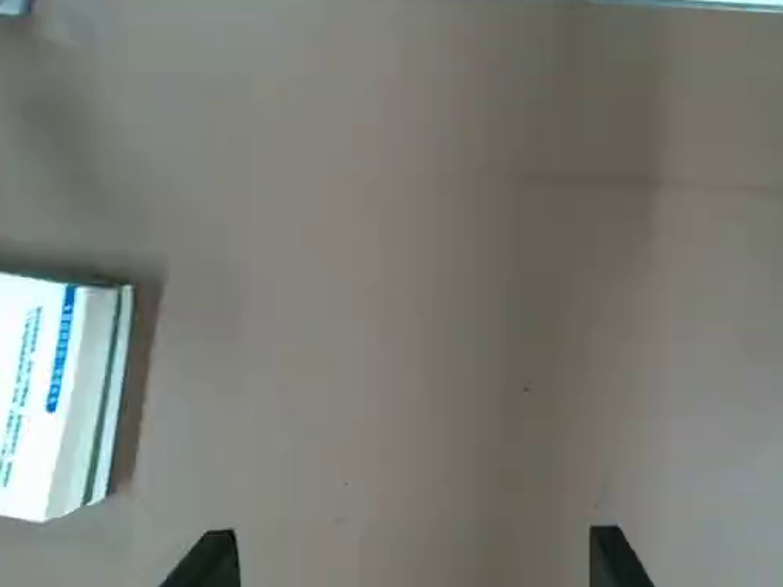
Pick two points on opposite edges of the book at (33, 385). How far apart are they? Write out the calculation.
Physical size ≈ 16.9 cm
Edges: (18, 517), (46, 279)
Size in pixels = √((46 − 18)² + (517 − 279)²) = 240 px
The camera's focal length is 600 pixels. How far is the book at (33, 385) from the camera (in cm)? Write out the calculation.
Distance from the camera = focal length × physical size / size in pixels = 600 × 16.9 / 240 = 42.2 cm
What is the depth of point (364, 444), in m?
0.453
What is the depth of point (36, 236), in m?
0.471
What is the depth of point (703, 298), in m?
0.442
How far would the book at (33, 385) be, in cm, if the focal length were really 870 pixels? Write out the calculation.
Distance from the camera = focal length × physical size / size in pixels = 870 × 16.9 / 240 = 61.3 cm
